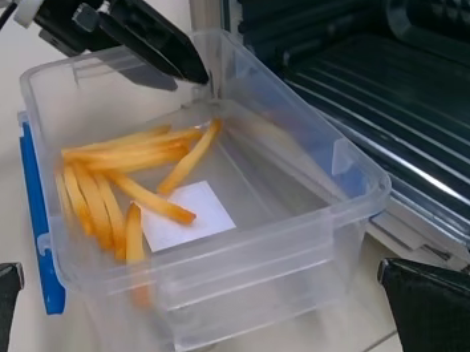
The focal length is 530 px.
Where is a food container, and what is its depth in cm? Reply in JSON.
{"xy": [299, 191], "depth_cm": 29.5}
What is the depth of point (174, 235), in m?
0.30
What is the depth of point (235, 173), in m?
0.33
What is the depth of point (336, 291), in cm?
25.6
